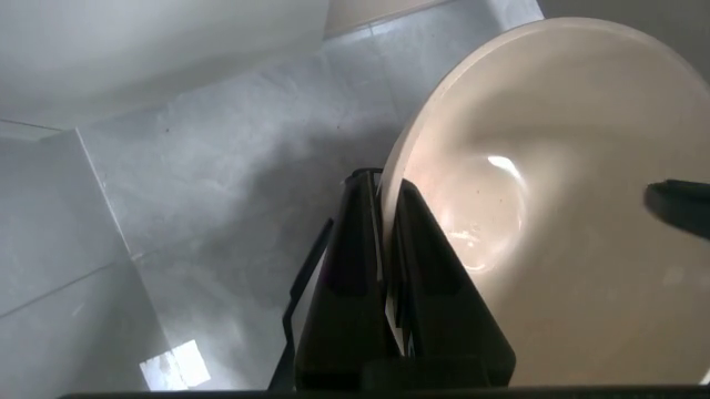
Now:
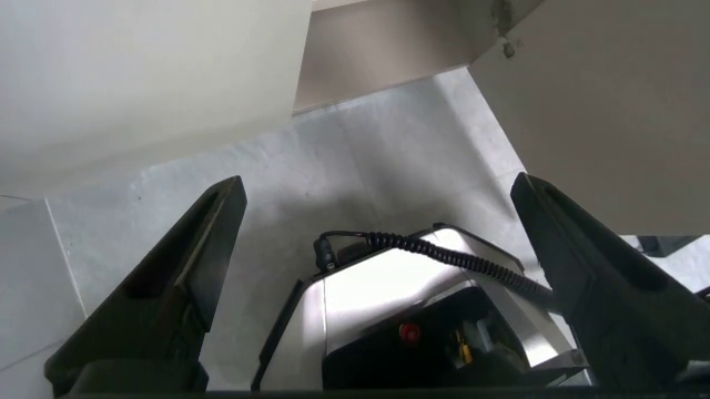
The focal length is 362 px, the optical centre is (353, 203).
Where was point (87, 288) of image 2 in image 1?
[124, 219]
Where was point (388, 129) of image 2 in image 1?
[429, 55]
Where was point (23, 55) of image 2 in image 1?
out of view
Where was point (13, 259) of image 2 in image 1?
[52, 190]
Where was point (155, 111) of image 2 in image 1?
[171, 29]
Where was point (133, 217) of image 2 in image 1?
[163, 150]
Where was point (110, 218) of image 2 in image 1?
[140, 151]
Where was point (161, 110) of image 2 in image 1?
[177, 28]
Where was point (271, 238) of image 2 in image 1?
[301, 174]
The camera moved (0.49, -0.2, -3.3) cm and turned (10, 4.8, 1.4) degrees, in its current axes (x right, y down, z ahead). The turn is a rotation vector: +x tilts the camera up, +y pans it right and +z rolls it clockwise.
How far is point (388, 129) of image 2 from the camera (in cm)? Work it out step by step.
Same point in image 1: (429, 55)
Lens distortion: small
Without the rotation = (429, 55) rotated by (-10, -4.8, -1.4) degrees = (392, 125)
Shift in x = 392 − 388 = 4 px, too small to triangulate
Depth ≈ 75.4 cm
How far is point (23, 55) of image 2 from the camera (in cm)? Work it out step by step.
Same point in image 1: out of view, so can't triangulate
Depth ≈ 21.9 cm
